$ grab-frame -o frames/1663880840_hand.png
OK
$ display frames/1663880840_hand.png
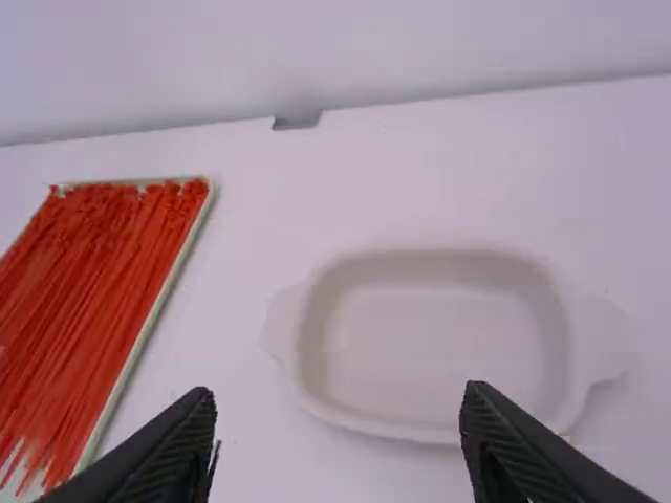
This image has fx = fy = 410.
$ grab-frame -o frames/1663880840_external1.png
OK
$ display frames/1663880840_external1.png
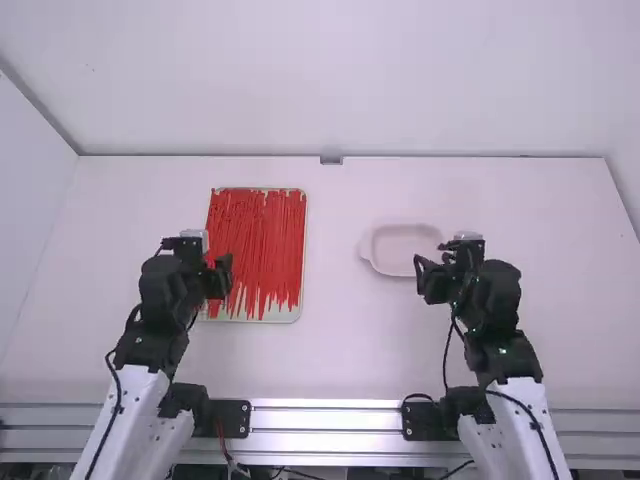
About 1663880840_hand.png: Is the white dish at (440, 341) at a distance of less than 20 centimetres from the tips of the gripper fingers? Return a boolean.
false

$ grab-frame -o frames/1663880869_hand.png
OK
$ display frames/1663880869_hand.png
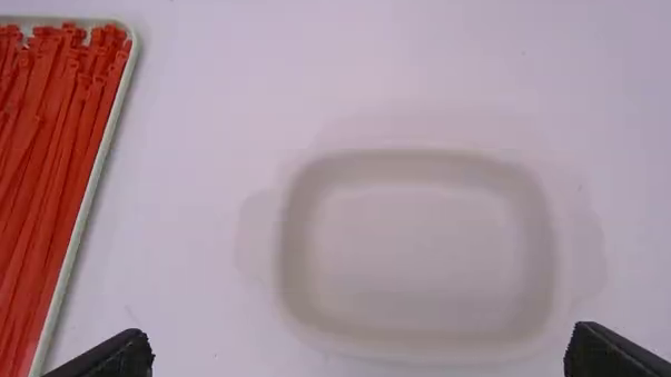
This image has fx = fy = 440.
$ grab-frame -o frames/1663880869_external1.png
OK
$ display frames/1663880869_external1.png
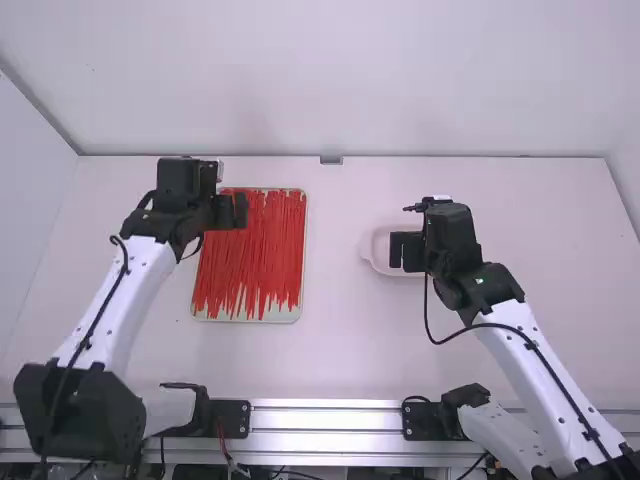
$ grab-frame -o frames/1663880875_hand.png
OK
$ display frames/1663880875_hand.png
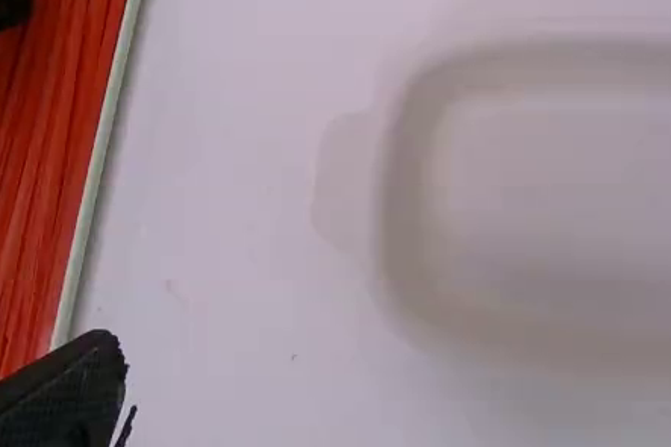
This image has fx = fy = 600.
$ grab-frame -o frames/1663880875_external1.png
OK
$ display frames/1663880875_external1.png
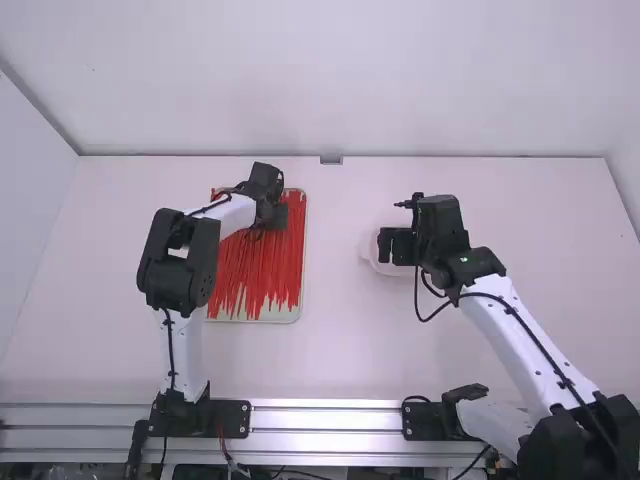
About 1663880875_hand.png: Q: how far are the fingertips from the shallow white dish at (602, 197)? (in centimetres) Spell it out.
twenty centimetres

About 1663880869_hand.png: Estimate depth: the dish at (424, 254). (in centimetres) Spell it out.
thirty-two centimetres

